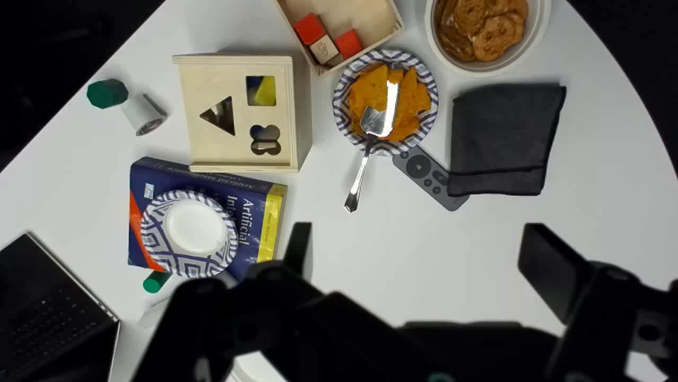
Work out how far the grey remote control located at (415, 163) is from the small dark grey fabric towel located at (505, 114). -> approximately 146 millimeters
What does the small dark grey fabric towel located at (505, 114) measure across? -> approximately 154 millimeters
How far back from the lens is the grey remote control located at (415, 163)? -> approximately 610 millimeters
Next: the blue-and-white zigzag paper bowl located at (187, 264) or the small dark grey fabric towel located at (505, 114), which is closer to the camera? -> the small dark grey fabric towel
